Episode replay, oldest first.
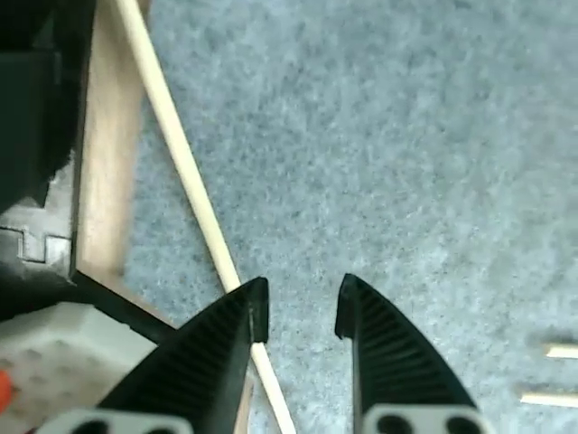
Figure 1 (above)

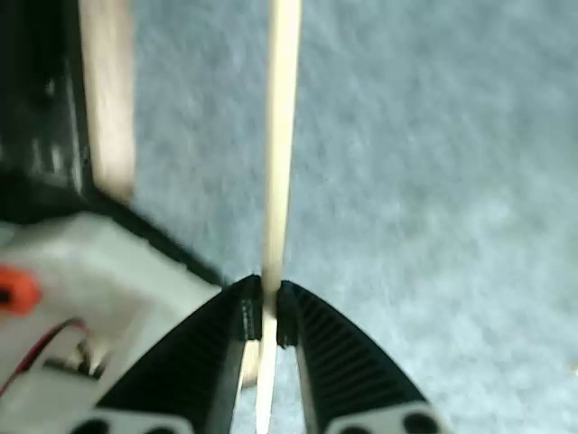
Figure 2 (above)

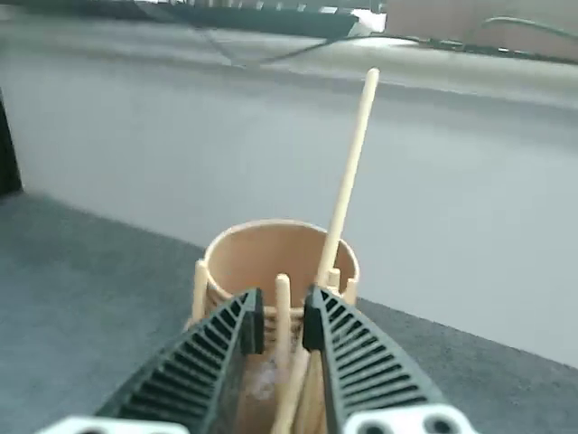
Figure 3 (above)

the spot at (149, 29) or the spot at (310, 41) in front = The spot at (310, 41).
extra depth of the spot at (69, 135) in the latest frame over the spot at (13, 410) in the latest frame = 33.4 centimeters.
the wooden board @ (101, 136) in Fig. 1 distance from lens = 13.1 centimeters.
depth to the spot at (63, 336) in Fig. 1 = 12.8 centimeters.
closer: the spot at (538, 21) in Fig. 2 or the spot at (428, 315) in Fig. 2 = The spot at (538, 21) in Fig. 2.
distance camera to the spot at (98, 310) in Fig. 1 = 14.3 centimeters.
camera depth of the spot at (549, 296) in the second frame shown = 14.7 centimeters.
